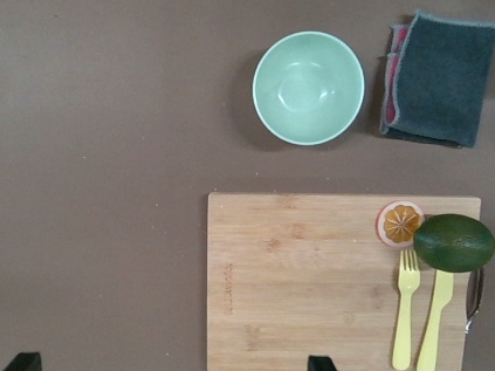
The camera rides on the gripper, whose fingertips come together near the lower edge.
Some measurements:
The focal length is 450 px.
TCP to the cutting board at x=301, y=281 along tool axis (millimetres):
394
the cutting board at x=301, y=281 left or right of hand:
right
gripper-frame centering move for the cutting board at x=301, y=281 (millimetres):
right 130 / down 86
